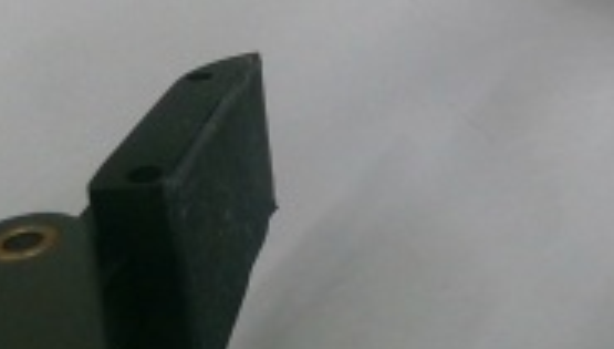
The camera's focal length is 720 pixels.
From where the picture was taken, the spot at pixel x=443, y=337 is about 4.9 in away.
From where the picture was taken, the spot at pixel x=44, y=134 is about 5.8 in away.
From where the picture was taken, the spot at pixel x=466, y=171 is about 5.4 in away.
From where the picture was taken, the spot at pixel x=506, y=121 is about 5.6 in away.
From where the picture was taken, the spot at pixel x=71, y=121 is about 5.9 in away.
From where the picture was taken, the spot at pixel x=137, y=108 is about 5.9 in away.
